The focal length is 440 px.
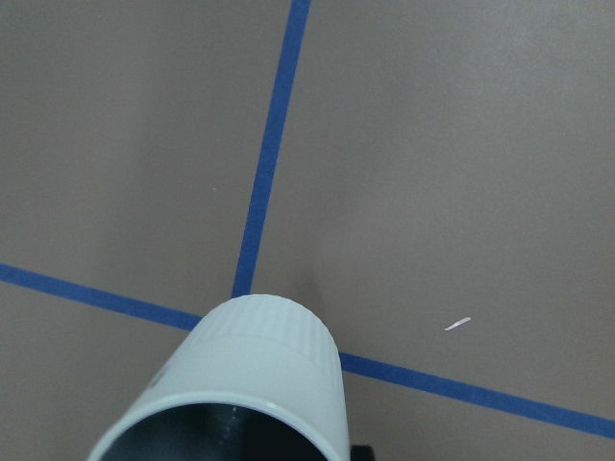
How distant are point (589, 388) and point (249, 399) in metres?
0.218

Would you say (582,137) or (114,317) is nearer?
(582,137)

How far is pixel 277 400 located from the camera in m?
0.110

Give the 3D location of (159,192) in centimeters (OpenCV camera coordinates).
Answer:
(-8.3, -2.0, 24.8)

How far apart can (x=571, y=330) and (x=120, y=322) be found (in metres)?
0.250

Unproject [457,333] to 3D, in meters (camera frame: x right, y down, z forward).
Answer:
(0.081, 0.057, 0.243)

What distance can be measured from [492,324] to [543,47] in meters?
0.148

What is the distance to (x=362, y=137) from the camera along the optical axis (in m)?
0.239

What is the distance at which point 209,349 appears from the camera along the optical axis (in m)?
0.130

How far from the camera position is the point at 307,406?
11.4cm

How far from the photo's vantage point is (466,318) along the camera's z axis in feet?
0.794

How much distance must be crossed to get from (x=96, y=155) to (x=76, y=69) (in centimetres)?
4.8

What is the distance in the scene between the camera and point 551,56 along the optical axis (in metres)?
0.231

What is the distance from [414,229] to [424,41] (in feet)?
0.325

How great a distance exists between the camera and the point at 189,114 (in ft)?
0.801

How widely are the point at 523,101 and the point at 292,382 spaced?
19.6 cm

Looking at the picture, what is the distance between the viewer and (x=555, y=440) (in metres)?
0.243

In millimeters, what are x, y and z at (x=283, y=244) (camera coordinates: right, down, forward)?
(-14, 9, 246)

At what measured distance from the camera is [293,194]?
0.800ft
